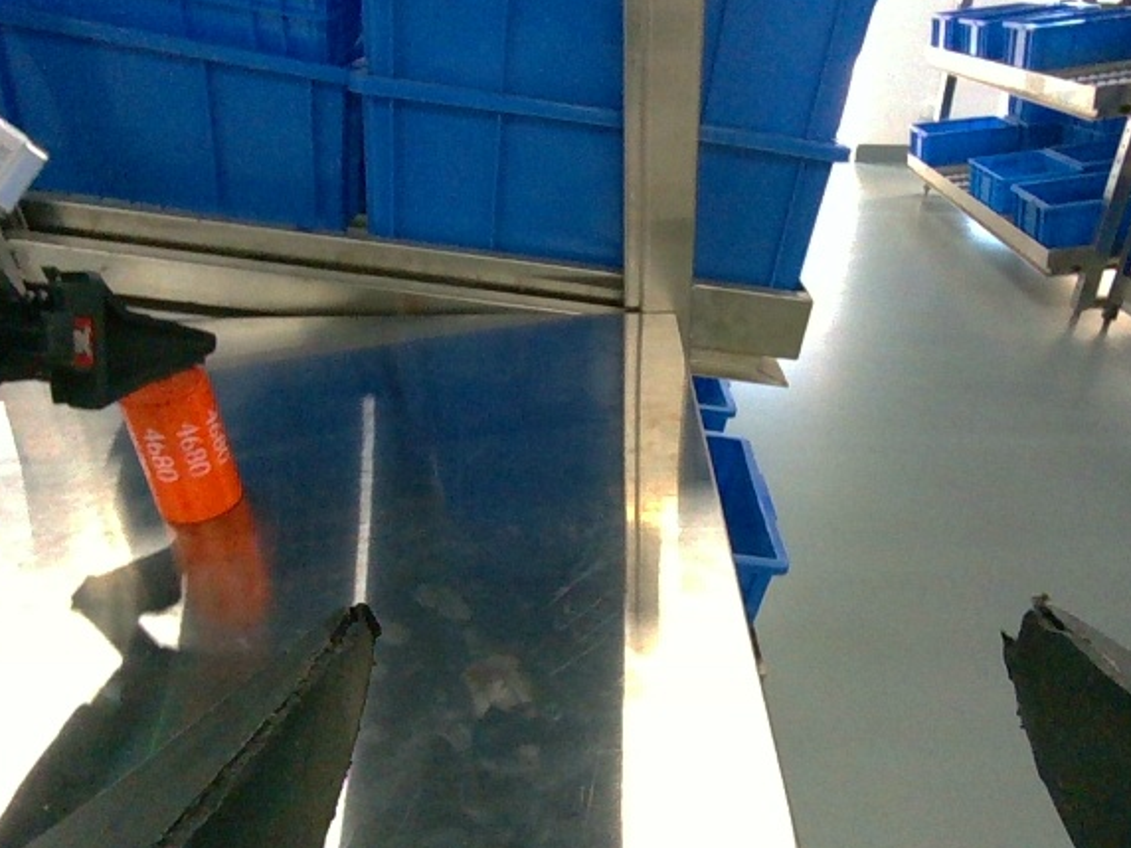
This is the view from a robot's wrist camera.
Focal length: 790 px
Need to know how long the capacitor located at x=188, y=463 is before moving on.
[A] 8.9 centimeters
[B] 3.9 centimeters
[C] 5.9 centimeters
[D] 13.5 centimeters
[A] 8.9 centimeters
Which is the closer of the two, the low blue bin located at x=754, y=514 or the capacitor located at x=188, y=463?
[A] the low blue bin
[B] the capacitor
[B] the capacitor
